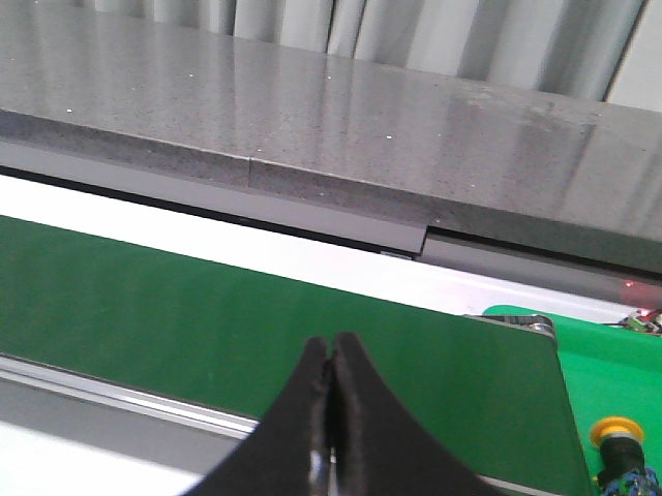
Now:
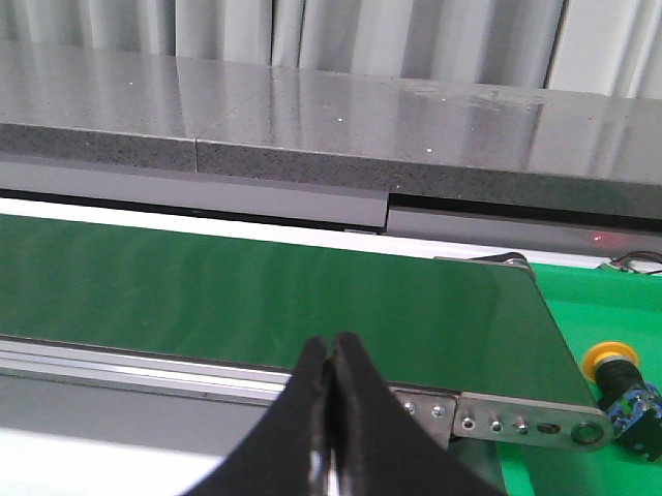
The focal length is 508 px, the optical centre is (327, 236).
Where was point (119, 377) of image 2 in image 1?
[175, 417]
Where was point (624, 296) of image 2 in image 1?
[644, 358]
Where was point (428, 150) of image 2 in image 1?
[472, 185]
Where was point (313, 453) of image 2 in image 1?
on the gripper
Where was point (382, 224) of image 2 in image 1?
[418, 250]
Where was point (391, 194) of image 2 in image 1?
[430, 227]
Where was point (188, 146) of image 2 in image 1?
[243, 163]
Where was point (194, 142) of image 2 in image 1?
[249, 160]
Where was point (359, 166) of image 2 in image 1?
[402, 198]
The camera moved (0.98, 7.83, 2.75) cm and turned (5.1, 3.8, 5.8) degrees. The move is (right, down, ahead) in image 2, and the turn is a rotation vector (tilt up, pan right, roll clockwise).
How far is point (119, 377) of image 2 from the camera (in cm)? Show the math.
Same point in image 1: (175, 417)
Lens distortion: small
Corrected for the turn = (175, 417) rotated by (-5.1, -3.8, -5.8) degrees = (154, 492)
Parallax in y = 492 − 377 = 115 px
Pixels from centre = 492 − 236 = 256 px
Depth = (focal length × move down − pixels from centre × move ahead) / parallax = (508 × 7.83 − 256 × 2.75) / 115 = (3977.64 − 704) / 115 = 3273.64 / 115 = 28.5 cm
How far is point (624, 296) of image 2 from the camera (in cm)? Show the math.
Same point in image 1: (644, 358)
Lens distortion: small
Corrected for the turn = (644, 358) rotated by (-5.1, -3.8, -5.8) degrees = (618, 370)
Parallax in y = 370 − 296 = 74 px
Pixels from centre = 370 − 236 = 134 px
Depth = (focal length × move down − pixels from centre × move ahead) / parallax = (508 × 7.83 − 134 × 2.75) / 74 = (3977.64 − 368.5) / 74 = 3609.14 / 74 = 48.8 cm
